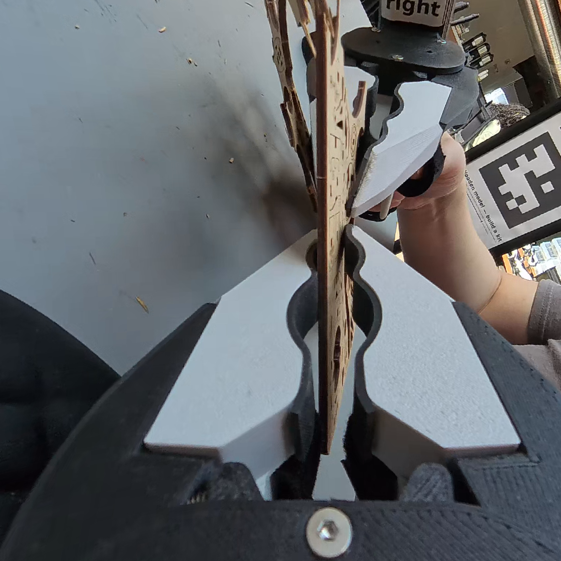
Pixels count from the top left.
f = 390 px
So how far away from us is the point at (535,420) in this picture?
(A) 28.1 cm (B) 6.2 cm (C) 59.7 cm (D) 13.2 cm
B

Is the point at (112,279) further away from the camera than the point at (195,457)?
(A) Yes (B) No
A

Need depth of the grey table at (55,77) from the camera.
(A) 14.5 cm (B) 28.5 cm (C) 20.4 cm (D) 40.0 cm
A

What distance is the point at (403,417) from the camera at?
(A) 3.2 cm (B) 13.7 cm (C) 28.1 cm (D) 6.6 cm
D

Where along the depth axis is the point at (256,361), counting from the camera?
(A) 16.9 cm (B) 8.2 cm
B

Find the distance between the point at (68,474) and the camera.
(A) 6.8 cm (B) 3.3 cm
A

